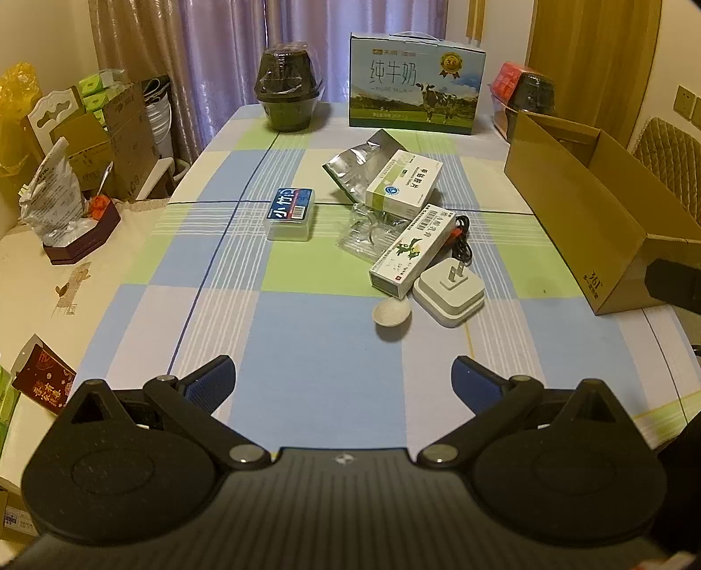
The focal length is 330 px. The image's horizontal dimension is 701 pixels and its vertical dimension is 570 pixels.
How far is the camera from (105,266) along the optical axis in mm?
741

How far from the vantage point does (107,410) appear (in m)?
0.065

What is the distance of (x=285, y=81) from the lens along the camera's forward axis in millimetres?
527

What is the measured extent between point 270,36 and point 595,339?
1606 millimetres

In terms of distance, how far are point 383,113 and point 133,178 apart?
98.1 cm

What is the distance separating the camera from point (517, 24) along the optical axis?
2.023 feet

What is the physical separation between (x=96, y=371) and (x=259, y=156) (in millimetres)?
448

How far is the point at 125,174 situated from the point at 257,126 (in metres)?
0.680

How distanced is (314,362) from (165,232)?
11.80 inches

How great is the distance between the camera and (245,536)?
39 millimetres

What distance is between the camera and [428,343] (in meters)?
0.312

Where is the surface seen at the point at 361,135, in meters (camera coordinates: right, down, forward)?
(0.023, -0.299, 0.617)

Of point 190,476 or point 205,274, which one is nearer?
point 190,476

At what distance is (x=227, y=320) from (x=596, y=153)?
0.709 meters

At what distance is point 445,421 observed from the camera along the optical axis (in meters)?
0.259

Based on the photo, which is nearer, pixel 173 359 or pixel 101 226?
pixel 173 359

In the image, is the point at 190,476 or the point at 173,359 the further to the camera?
the point at 173,359

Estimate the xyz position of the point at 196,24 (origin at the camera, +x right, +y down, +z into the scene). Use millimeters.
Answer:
(-718, -1220, 1066)

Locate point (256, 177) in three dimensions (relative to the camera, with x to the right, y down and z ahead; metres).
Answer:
(-0.153, -0.174, 0.506)

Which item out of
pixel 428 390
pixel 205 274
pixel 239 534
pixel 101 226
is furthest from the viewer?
pixel 101 226

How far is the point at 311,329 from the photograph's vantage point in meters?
0.321

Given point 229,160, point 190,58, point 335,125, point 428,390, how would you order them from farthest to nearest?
point 190,58
point 335,125
point 229,160
point 428,390

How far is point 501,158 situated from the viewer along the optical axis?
23.11 inches
